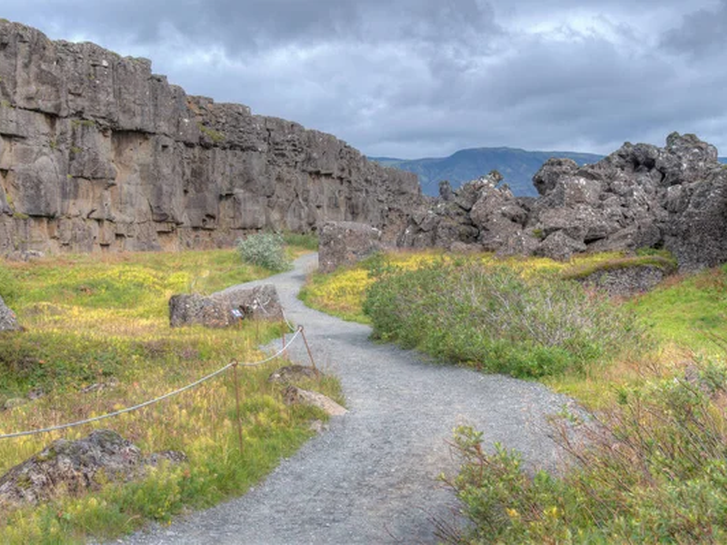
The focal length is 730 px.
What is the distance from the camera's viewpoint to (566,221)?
31325 mm

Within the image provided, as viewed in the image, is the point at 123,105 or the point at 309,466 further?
the point at 123,105

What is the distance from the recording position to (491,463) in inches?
244

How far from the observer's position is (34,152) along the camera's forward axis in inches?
1623

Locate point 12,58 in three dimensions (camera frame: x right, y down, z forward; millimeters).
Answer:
(-18827, -11527, 39564)

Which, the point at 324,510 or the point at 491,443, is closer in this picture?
the point at 324,510

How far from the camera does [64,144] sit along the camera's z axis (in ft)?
142

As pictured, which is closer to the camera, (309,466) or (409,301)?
(309,466)

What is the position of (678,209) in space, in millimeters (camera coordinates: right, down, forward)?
(12196, -2434, 28170)

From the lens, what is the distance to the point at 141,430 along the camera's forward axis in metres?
9.61

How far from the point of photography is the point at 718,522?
4021mm

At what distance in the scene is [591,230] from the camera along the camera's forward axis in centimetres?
3083

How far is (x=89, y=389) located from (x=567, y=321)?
9.19m

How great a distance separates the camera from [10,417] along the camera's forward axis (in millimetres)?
11228

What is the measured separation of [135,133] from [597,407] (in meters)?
44.7

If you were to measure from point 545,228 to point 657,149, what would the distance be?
32.0 feet

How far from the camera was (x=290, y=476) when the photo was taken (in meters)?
8.82

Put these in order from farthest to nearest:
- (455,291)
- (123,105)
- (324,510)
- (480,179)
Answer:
(123,105) → (480,179) → (455,291) → (324,510)

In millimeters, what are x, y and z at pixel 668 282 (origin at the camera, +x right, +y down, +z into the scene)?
(9993, 313, 23808)

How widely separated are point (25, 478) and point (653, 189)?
32.5 m

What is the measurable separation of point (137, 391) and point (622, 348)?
8.69 metres

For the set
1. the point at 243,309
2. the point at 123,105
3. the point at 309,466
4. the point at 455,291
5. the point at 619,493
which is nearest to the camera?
the point at 619,493

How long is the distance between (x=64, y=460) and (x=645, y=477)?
5576 mm
